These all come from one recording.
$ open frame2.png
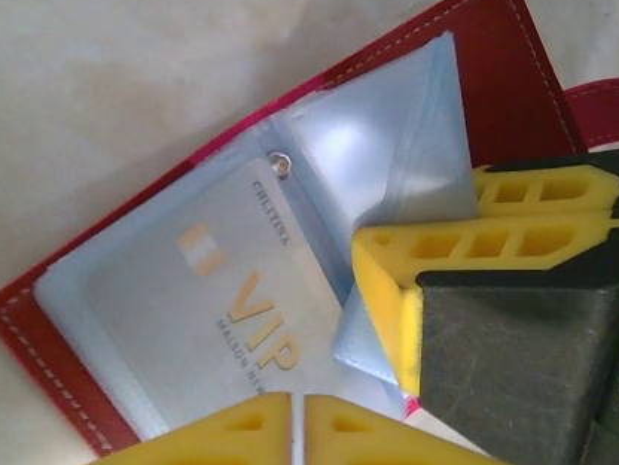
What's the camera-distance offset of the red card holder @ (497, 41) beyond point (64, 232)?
6.5cm.
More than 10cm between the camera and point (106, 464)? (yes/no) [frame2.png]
No.
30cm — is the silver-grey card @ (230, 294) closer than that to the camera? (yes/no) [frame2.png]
Yes.
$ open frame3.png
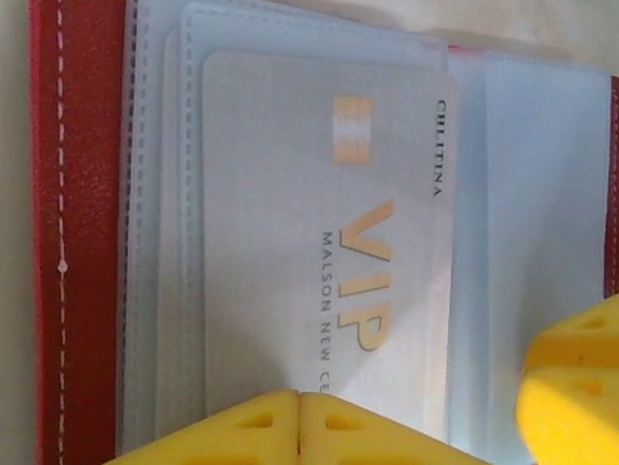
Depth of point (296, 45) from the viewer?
8.9cm.
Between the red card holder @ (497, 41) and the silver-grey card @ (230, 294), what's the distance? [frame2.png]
12.6cm.
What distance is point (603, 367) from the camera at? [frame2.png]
10.6cm.
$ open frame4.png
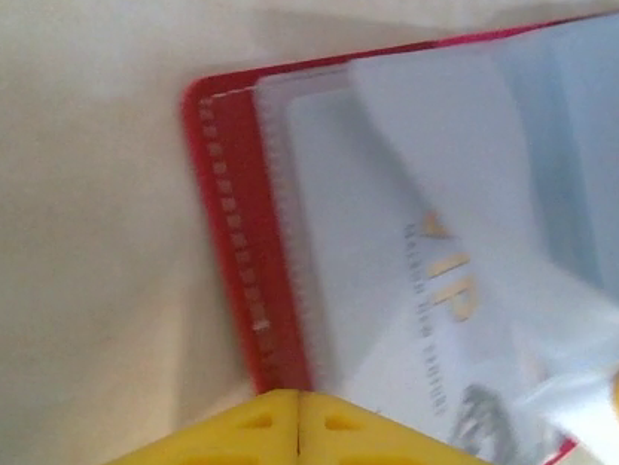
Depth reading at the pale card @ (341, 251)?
10.5cm.
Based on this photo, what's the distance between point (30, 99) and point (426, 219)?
7.3cm.
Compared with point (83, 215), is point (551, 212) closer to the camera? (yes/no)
No.
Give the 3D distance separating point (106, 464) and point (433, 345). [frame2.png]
7.5cm.
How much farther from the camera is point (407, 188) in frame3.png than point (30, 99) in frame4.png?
2.8cm.
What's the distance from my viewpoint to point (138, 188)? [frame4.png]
8.7cm.
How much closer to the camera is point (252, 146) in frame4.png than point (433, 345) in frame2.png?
2.8cm.
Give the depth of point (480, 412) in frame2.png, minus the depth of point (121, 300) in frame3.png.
4.4cm.
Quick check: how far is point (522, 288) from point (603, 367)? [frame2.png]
2.1cm.
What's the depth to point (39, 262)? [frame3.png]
7.8cm.
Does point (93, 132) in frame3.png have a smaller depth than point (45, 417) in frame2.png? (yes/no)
Yes.
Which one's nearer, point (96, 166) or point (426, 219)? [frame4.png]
Point (96, 166).
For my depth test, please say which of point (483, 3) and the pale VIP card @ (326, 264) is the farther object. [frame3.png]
Point (483, 3).
